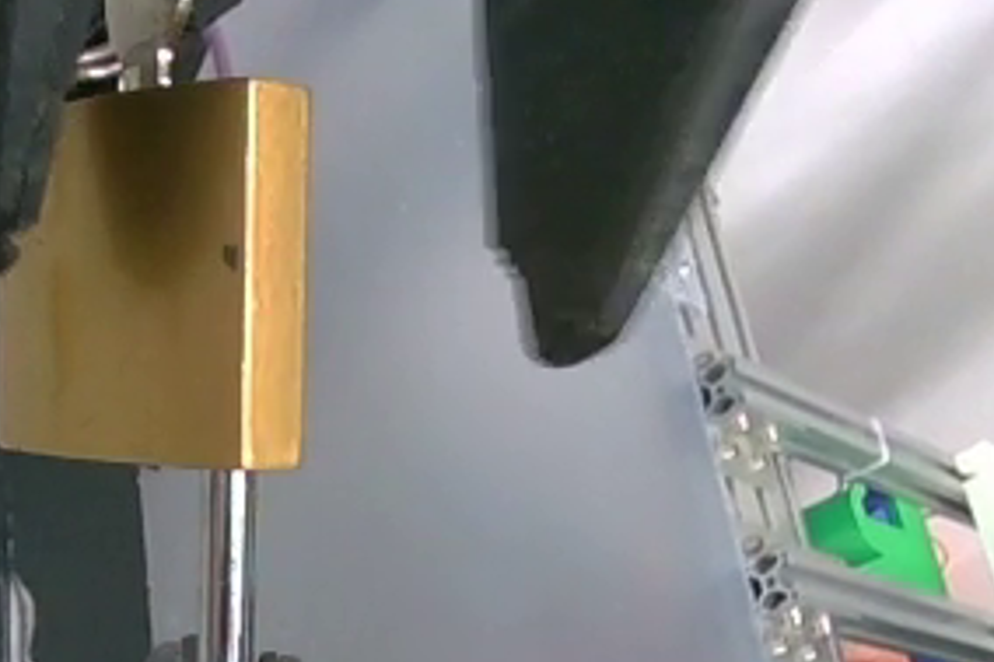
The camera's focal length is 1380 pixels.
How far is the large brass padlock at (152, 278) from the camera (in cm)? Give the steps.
Real size ≈ 3.1 cm
Edges: (149, 462), (156, 87)
Size in the image = √((156 - 149)² + (462 - 87)²) = 375 px
Distance = focal length · real size / size in the image = 1380 · 3.1 / 375 = 11.4 cm
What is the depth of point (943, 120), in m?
1.160
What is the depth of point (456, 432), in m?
0.620
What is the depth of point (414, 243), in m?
0.660
